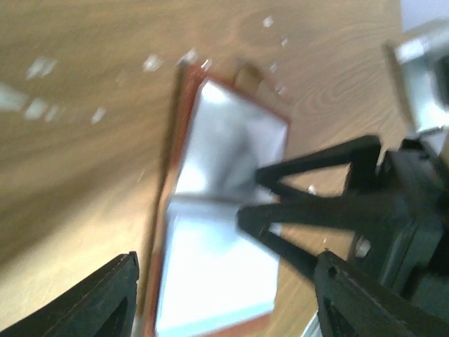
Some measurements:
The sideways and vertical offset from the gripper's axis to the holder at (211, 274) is 0.8 cm left and 5.0 cm down.
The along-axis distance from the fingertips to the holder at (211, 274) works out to 4.6 cm.
